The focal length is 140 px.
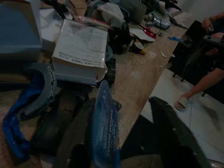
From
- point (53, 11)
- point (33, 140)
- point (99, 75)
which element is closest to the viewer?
point (33, 140)

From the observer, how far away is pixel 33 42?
6.30 inches

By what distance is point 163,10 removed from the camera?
1.806ft

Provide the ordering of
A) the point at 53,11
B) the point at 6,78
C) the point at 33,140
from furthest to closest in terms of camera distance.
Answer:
the point at 53,11 → the point at 6,78 → the point at 33,140

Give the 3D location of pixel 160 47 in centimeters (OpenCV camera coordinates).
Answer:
(12.8, -9.9, 39.3)

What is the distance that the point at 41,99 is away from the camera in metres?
0.146

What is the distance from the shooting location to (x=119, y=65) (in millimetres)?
269

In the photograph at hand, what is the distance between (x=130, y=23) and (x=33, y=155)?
41.8 centimetres

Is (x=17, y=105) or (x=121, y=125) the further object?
(x=121, y=125)

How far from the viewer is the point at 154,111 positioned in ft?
0.323

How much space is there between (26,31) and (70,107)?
9.6 centimetres

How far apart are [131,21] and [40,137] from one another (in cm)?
43.0

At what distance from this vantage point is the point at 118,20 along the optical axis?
10.47 inches

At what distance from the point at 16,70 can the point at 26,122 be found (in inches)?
2.59

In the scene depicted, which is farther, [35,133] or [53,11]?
[53,11]

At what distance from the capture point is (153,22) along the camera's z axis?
0.498 metres

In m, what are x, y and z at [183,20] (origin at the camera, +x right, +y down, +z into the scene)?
(0.332, -0.295, 0.671)

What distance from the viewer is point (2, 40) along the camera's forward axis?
0.146m

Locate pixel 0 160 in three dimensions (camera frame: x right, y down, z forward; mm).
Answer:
(-90, 62, 113)

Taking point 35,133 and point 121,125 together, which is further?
point 121,125

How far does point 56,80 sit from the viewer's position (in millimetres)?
167

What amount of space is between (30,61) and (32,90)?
45 millimetres

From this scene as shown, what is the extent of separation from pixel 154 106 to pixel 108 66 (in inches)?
5.99
